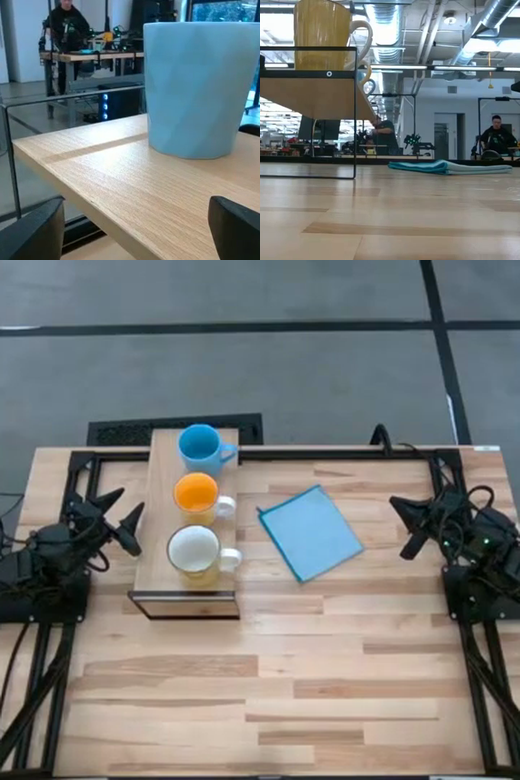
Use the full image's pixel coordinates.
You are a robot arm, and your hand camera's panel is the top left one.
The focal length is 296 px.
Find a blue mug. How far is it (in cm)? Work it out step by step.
Pixel: (201, 83)
Opposite edges: (205, 22), (205, 158)
Apparent size = 158 - 22 = 136 px
Real size: about 9.9 cm
Distance from the camera = focal length * real size / apparent size = 296 * 9.9 / 136 = 21.5 cm
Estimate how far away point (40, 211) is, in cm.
9.2
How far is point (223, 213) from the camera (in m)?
0.095
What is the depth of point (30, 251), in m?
0.073
